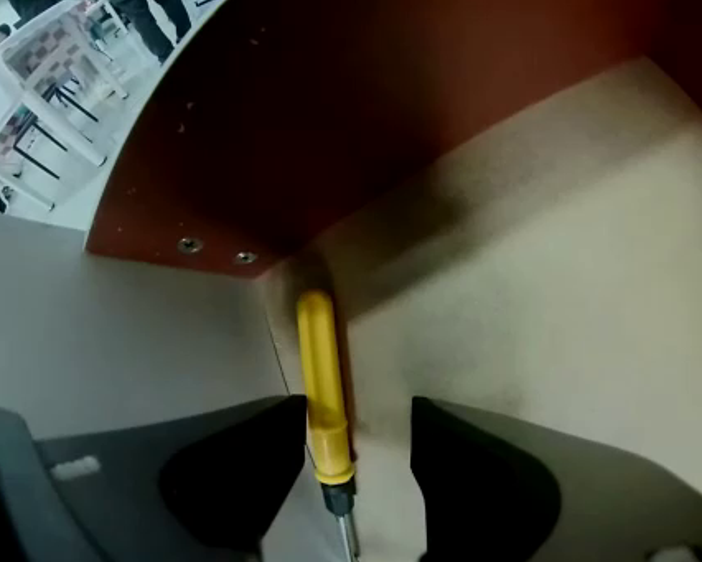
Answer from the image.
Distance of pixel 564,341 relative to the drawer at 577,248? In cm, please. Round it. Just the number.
4
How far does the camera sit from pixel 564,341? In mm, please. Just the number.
78
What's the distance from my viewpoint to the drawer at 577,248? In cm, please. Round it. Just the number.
8
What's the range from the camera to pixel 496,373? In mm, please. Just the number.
90
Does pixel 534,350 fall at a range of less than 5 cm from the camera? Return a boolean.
False
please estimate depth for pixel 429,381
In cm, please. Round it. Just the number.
10
